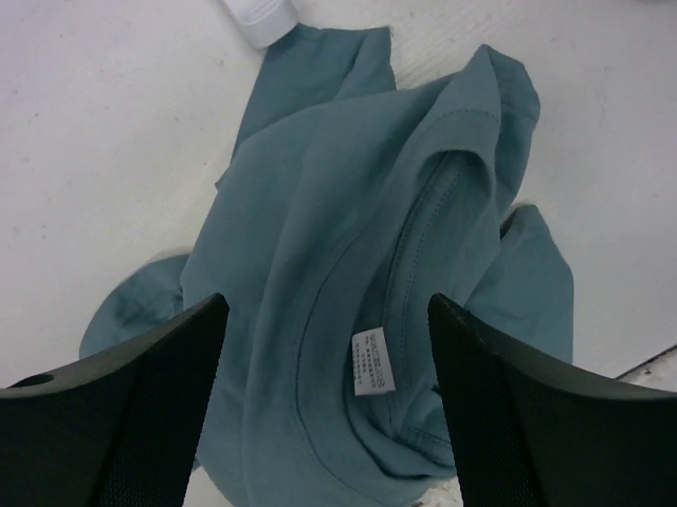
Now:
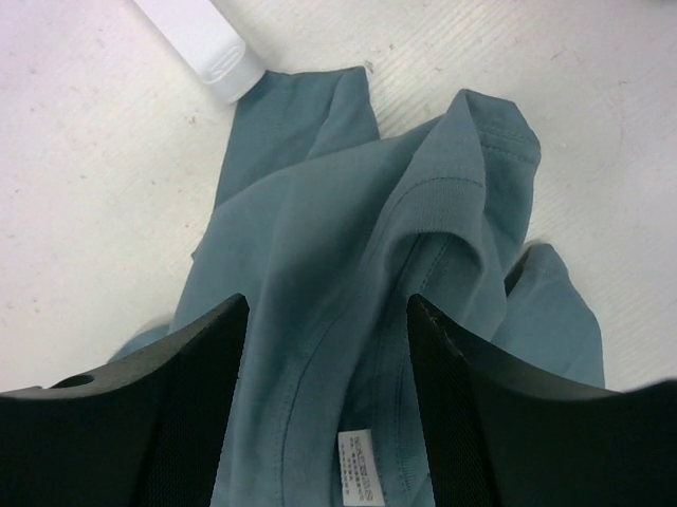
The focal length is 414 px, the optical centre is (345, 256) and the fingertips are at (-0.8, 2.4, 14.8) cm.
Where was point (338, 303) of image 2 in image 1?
[359, 224]
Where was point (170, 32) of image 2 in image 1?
out of view
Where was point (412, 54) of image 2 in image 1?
[429, 23]
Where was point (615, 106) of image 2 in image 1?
[599, 88]
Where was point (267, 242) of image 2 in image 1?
[297, 168]
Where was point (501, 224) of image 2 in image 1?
[500, 175]
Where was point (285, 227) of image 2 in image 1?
[317, 154]
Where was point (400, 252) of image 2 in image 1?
[426, 170]
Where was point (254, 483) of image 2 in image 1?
[270, 382]
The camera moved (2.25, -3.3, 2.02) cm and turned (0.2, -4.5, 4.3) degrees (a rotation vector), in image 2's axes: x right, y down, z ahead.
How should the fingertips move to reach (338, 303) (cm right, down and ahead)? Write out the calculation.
Same point in image 1: (359, 224)
Lens distortion: small
Corrected for the turn = (359, 224) rotated by (-0.2, 4.5, -4.3) degrees = (389, 223)
Disparity in y = 223 - 303 = -80 px
Pixels from centre = 223 - 256 = -33 px
Depth = (focal length × move down - pixels from centre × move ahead) / disparity = (414 × (-3.3) - (-33) × 2.02) / (-80) = (-1366.2 - (-66.66)) / (-80) = -1299.54 / (-80) = 16.2 cm
Right of the camera = (x - centre x) × depth / focal length = (338 - 345) × 16.2 / 414 = -0.3 cm
Down from the camera = (y - centre y) × depth / focal length = (303 - 256) × 16.2 / 414 = 1.8 cm
Offset = (right, down, depth) - fingertips = (-0.3, 1.8, 16.2) - (-0.8, 2.4, 14.8) = (0.5, -0.6, 1.4) cm
Between the fingers? maybe
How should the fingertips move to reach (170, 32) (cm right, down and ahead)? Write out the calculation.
Same point in image 1: out of view, so can't triangulate
Estimated depth ≈ 20.3 cm
Right of the camera ≈ -8.7 cm
Down from the camera ≈ -11.2 cm
Offset = (right, down, depth) - fingertips = (-8.7, -11.2, 20.3) - (-0.8, 2.4, 14.8) = (-7.9, -13.6, 5.5) cm
Between the fingers? no
